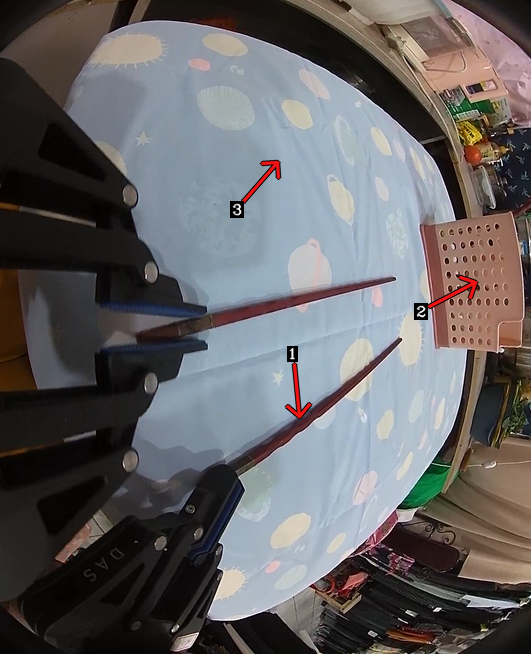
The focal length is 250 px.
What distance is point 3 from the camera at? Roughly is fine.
15 cm

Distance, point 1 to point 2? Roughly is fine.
29 cm

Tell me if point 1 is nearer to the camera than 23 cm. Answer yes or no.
Yes

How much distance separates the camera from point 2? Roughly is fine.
24 cm

